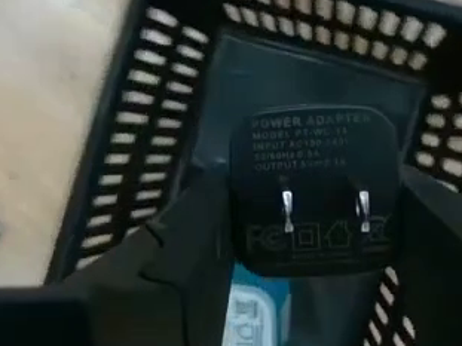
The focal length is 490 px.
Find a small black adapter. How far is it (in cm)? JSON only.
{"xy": [314, 153], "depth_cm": 8.9}
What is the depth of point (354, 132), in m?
0.090
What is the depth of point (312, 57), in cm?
19.1
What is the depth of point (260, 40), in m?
0.194
